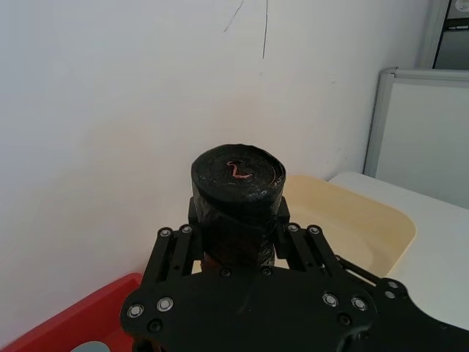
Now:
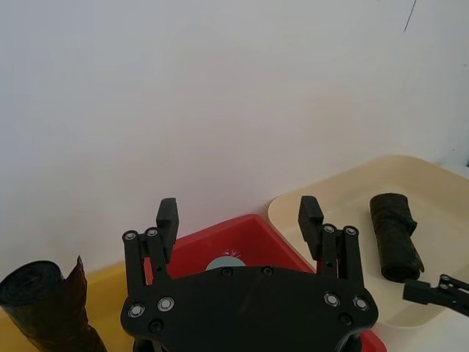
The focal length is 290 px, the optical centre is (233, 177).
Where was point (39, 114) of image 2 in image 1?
out of view
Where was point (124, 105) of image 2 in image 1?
out of view
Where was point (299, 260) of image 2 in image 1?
hidden
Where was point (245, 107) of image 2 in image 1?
[89, 159]
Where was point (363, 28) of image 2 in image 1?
[215, 60]
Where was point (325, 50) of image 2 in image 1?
[176, 86]
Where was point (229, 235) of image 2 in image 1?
[105, 304]
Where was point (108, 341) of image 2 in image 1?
out of view
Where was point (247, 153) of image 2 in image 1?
[108, 208]
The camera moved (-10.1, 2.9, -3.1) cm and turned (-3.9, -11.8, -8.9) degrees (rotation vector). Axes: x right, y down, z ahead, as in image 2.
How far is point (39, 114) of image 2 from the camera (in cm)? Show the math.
Same point in image 1: out of view, so can't triangulate
Estimated depth ~ 25.8 cm
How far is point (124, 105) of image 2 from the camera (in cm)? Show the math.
Same point in image 1: out of view, so can't triangulate
Estimated depth ~ 29.4 cm
